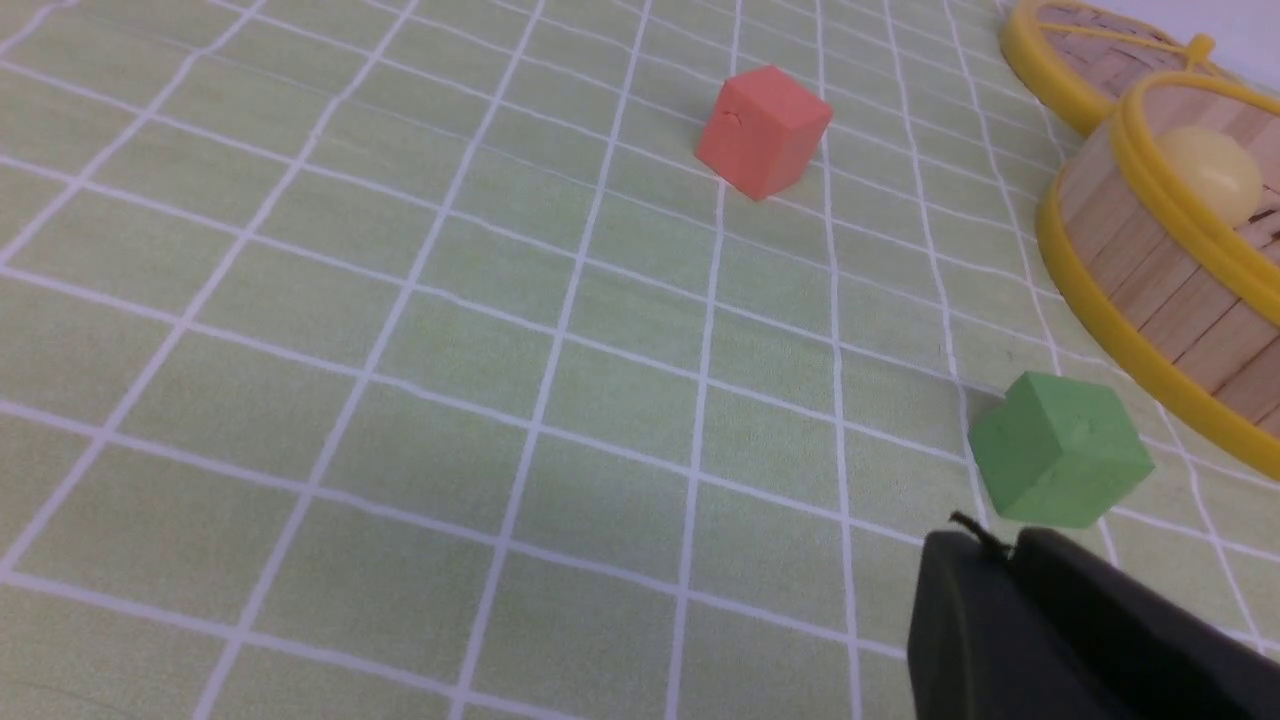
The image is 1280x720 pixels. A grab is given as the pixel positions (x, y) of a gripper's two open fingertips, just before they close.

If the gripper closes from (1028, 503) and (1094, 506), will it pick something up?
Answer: No

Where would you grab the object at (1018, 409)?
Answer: [[998, 379], [1076, 564]]

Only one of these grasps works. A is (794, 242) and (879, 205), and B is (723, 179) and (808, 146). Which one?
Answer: B

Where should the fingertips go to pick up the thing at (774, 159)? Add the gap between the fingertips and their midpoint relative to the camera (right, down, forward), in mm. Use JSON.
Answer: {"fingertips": [[704, 112], [807, 192]], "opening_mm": 58, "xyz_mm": [46, -92, 376]}

